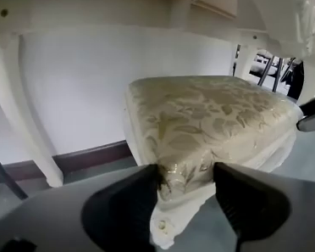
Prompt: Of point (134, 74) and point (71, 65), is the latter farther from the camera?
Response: No.

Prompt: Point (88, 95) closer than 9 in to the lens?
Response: No.

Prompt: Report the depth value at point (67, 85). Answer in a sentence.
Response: It's roughly 13.7 in from the lens.

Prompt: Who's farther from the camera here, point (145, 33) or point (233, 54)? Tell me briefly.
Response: Point (233, 54).

